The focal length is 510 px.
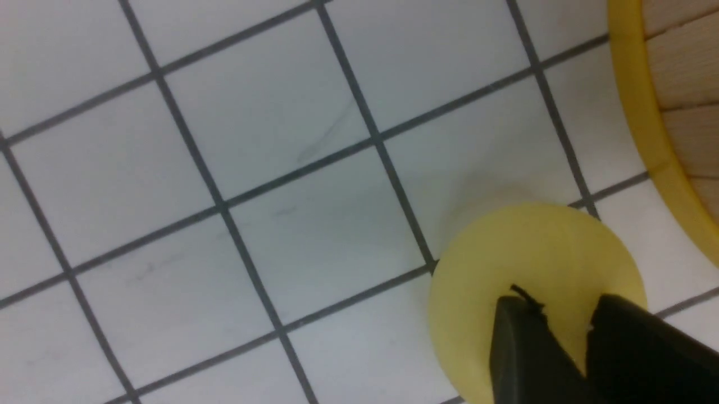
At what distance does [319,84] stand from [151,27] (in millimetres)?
47

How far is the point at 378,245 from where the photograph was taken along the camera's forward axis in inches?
5.71

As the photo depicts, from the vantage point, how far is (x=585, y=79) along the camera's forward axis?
0.142 metres

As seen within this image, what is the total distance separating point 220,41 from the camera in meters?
0.138

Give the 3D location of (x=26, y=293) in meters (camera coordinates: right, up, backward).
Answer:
(-0.095, -0.024, -0.145)

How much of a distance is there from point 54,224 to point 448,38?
12.1cm

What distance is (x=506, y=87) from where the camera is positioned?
14.2 cm

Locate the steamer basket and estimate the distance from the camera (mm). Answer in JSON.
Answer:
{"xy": [635, 100], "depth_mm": 137}

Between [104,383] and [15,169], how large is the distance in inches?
2.59

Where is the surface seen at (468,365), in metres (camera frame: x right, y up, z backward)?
(0.025, -0.037, -0.119)

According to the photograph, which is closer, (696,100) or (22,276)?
(696,100)

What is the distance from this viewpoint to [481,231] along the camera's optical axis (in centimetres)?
12.2

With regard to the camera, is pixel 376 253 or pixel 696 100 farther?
pixel 376 253

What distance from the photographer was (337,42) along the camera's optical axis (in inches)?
5.48

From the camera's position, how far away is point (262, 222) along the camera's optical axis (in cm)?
14.4

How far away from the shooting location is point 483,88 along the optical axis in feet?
0.464

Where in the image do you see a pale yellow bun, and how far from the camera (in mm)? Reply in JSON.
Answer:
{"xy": [533, 247], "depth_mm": 116}

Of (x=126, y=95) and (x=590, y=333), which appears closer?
(x=590, y=333)

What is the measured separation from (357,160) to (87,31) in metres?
0.080
